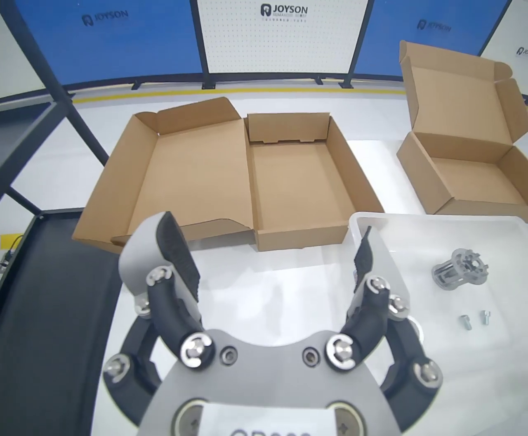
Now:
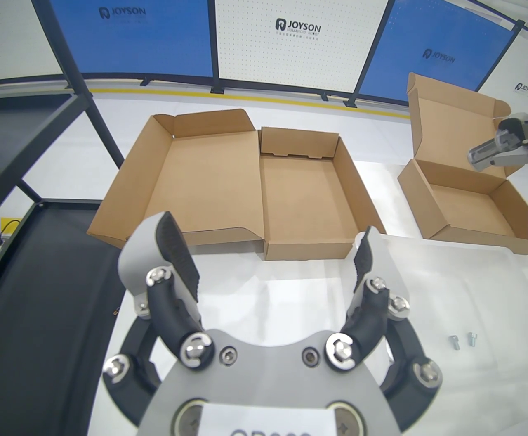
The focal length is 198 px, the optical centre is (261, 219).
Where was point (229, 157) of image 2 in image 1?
[215, 149]
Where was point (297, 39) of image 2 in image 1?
[284, 23]
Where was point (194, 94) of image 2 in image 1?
[186, 92]
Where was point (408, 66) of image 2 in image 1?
[403, 39]
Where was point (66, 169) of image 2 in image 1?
[67, 180]
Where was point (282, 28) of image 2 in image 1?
[267, 13]
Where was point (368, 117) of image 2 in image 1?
[366, 96]
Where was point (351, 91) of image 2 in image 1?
[346, 71]
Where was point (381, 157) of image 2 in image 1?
[382, 136]
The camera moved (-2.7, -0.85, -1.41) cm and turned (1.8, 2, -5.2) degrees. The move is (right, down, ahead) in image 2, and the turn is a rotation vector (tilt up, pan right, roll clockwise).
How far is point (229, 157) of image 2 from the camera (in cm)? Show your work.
Match in image 1: (215, 149)
Lens distortion: small
Without the rotation = (215, 149) rotated by (-1.8, -2, 5.2) degrees = (214, 151)
Parallax in x = 214 - 229 = -15 px
Pixels from centre = 214 - 261 = -47 px
Depth = (focal length * move right - pixels from centre * move ahead) / parallax = (198 * (-2.7) - (-47) * (-1.41)) / (-15) = (-534.6 - 66.27) / (-15) = -600.87 / (-15) = 40.1 cm
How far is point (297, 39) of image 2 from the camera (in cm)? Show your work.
Match in image 1: (284, 23)
Lens distortion: too large to triangulate
Depth by eye ~ 148.3 cm
